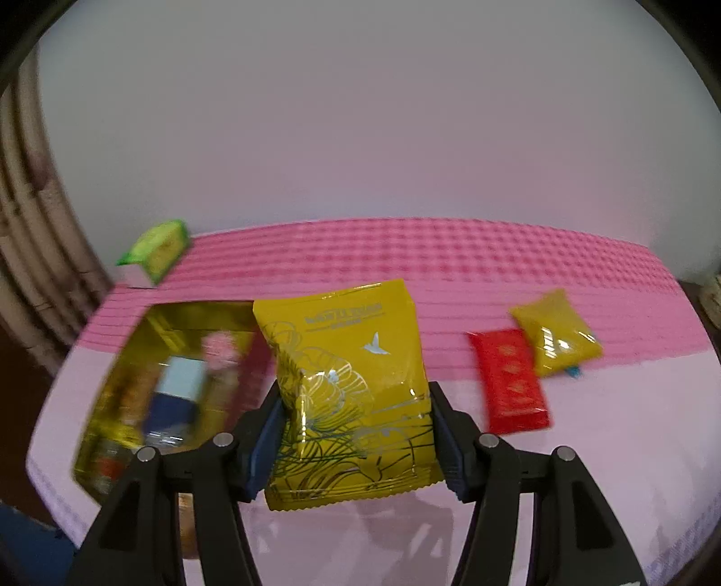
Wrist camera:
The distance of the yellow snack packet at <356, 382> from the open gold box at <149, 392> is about 0.26 metres.
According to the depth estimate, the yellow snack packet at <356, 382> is 0.10 metres from the camera.
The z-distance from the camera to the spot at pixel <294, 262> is 0.38 metres.
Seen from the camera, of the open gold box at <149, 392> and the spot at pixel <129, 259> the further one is the spot at pixel <129, 259>.
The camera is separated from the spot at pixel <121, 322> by 0.34 metres.
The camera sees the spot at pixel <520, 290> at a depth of 0.30 metres.
